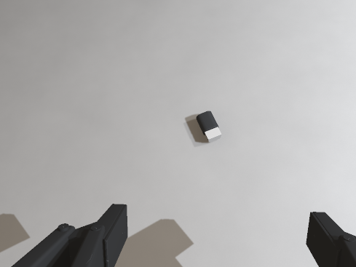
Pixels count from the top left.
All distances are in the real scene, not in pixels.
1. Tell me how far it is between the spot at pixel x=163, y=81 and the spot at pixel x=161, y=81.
0.2cm
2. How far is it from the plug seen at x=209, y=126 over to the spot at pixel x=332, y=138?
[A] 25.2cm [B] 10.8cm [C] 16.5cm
[B]
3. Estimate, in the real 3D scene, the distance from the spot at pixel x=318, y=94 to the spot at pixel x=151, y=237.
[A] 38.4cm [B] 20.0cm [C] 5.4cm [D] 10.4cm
[B]
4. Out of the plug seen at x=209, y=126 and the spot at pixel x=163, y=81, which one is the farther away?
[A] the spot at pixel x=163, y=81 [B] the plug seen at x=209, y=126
[A]
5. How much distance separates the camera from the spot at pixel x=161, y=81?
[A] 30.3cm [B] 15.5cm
[A]
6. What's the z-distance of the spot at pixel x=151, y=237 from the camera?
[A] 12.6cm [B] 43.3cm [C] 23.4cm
[C]
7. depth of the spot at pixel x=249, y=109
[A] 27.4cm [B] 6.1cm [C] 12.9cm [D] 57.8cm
[A]
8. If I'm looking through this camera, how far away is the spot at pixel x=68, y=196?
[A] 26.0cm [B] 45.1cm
[A]
